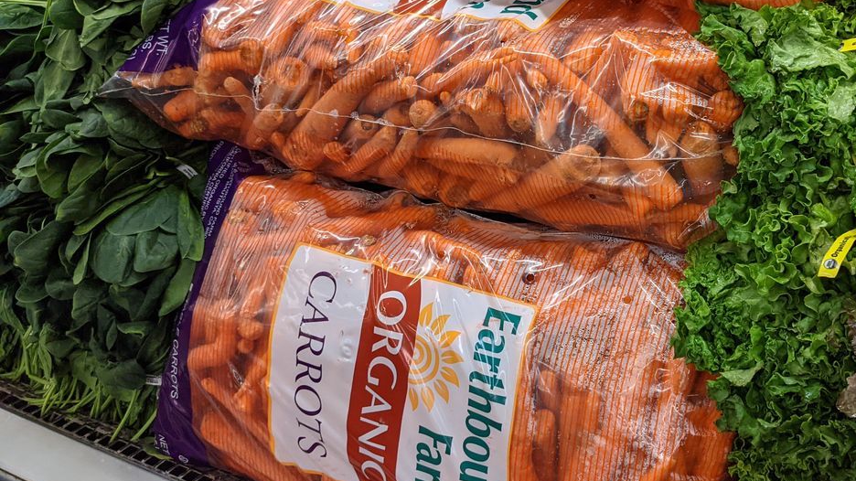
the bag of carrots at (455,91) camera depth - 111.9cm
